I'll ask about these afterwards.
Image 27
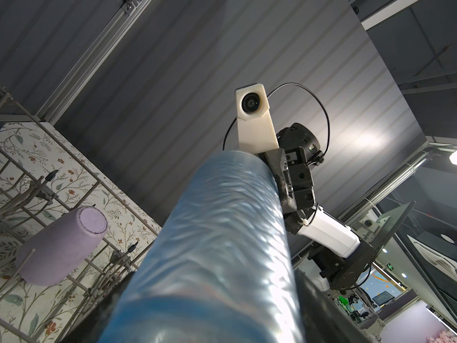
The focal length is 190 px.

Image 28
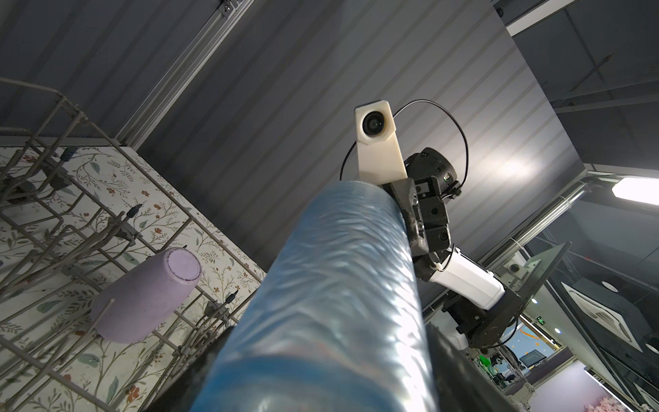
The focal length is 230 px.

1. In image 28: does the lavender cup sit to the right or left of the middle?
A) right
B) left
B)
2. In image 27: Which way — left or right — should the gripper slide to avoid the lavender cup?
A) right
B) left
A)
